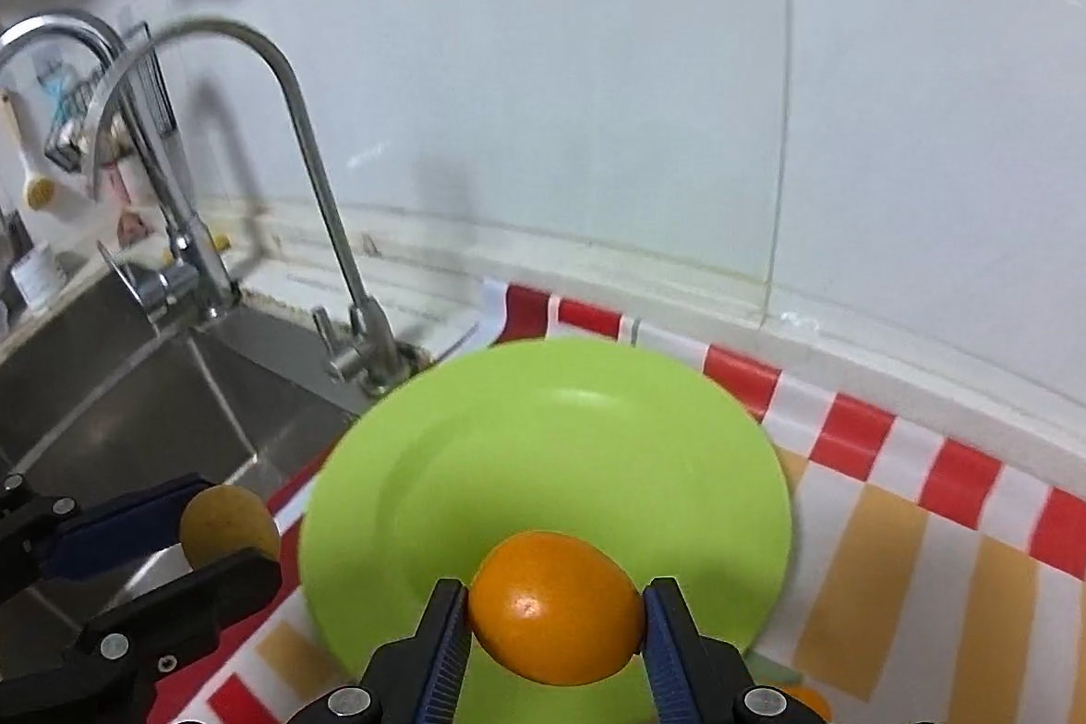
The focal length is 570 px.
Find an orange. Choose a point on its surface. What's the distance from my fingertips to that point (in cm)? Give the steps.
Where the fingertips would meet: pixel (560, 598), depth ≈ 12.9 cm
Orange: pixel (554, 608), depth ≈ 10.5 cm
Forward = object depth − fingertip depth = 10.5 − 12.9 = -2.4 cm
Right of the fingertips ≈ -0.1 cm
Down from the fingertips ≈ -0.5 cm
Distance = √(forward² + right² + down²) = √((-2.4)² + (-0.1)² + (-0.5)²) = 2.5 cm
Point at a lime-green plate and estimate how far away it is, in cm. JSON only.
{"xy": [610, 445], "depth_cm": 27.7}
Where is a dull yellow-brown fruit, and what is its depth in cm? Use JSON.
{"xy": [225, 521], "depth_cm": 13.6}
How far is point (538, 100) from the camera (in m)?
0.267
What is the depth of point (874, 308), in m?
0.243
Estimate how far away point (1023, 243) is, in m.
0.172
